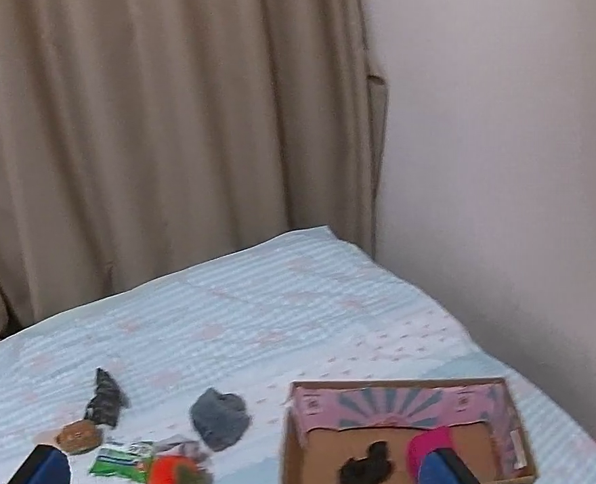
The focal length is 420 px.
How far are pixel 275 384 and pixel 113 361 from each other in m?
0.321

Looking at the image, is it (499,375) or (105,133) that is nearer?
(499,375)

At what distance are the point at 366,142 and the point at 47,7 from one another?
842 mm

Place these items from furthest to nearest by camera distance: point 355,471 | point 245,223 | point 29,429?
point 245,223, point 29,429, point 355,471

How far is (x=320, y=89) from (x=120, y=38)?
0.500 m

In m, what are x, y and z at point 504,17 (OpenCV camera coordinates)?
(0.402, -0.451, 0.651)

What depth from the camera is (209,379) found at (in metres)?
0.685

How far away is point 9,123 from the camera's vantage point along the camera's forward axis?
0.708 meters

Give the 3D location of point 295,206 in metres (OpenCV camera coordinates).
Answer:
(-0.005, -0.102, 1.194)

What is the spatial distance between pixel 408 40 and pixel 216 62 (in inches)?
17.56

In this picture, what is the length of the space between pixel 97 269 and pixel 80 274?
58 millimetres

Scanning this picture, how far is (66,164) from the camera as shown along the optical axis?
0.843 metres

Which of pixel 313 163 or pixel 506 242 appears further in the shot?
pixel 313 163

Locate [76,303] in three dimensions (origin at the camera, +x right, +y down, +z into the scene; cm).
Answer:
(-54.7, 13.6, 92.9)

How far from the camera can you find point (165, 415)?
0.619 metres

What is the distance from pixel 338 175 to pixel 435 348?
0.601 m

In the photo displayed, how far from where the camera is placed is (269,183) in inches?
42.57

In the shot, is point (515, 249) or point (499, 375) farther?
point (515, 249)

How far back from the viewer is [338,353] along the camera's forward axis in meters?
0.730

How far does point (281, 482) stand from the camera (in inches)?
16.21

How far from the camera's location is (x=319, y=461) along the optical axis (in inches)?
20.83

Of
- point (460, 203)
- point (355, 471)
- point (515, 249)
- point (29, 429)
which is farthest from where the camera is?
point (460, 203)

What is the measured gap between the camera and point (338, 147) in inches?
44.94
